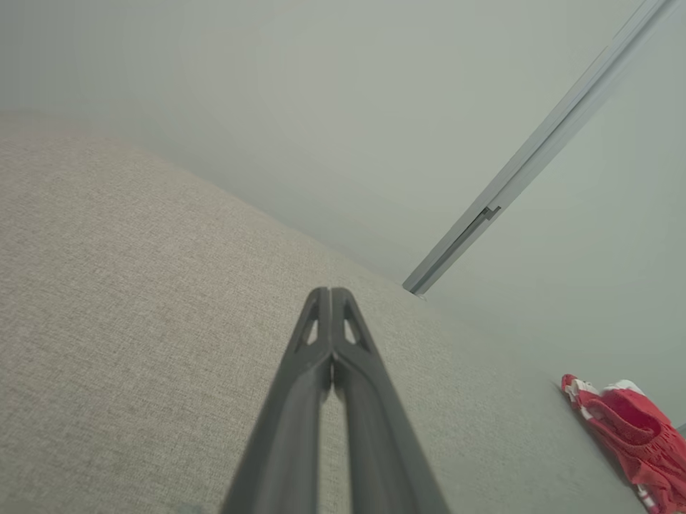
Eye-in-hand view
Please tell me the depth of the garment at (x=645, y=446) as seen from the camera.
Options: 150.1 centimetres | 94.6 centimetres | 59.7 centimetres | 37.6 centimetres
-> 37.6 centimetres
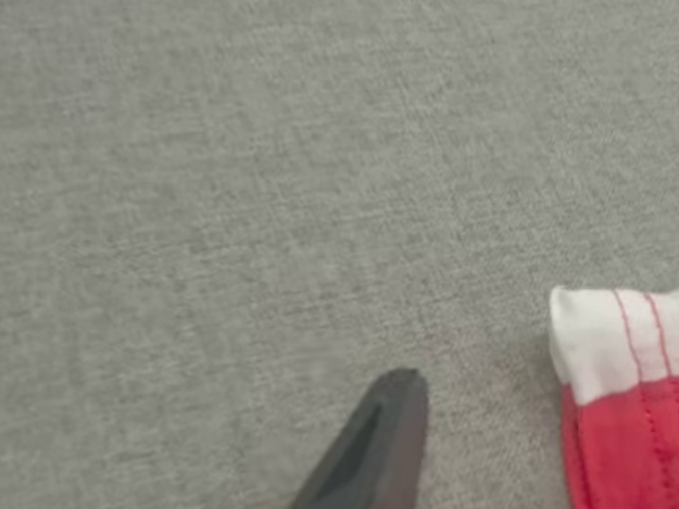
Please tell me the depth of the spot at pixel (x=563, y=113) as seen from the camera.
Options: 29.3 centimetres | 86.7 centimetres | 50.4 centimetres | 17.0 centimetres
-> 17.0 centimetres
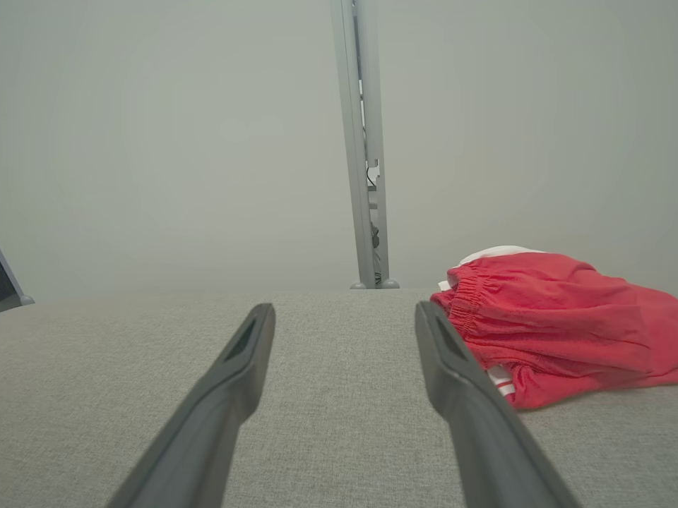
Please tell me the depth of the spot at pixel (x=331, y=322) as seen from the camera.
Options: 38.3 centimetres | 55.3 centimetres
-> 38.3 centimetres
